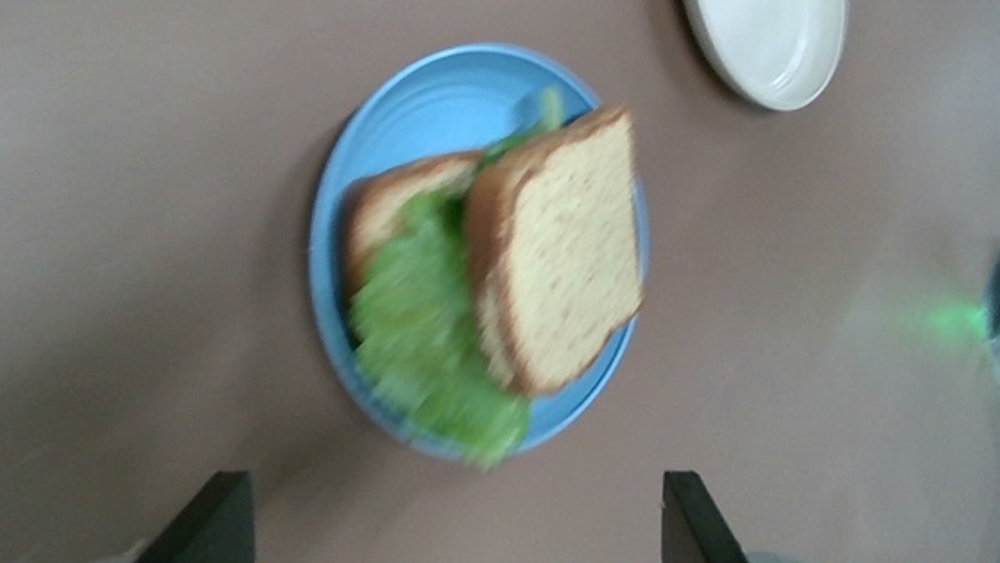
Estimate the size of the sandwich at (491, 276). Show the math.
Real span ≈ 14.5 cm
Endpoints: (485, 151), (502, 457)
Apparent span = √((502 − 485)² + (457 − 151)²) = 306 px
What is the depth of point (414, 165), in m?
0.333
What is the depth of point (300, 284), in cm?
31.1
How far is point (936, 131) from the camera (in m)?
0.754
